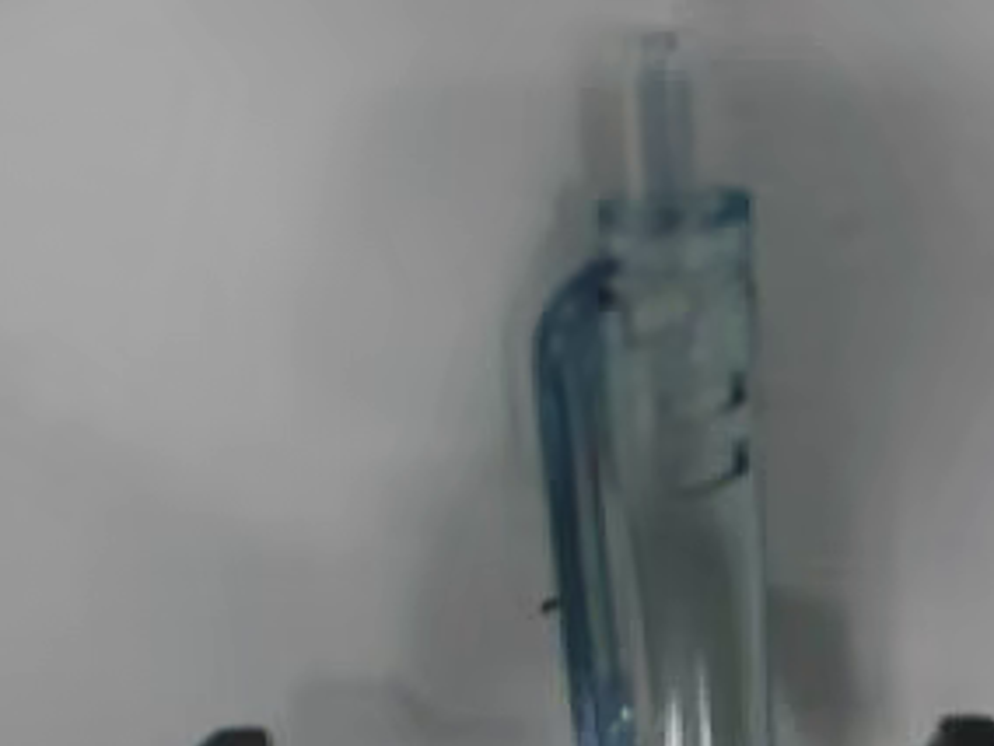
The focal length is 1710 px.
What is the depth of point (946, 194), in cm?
12.1
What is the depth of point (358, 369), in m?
0.124
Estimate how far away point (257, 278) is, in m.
0.122
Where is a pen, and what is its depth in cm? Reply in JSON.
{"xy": [649, 330], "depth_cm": 11.6}
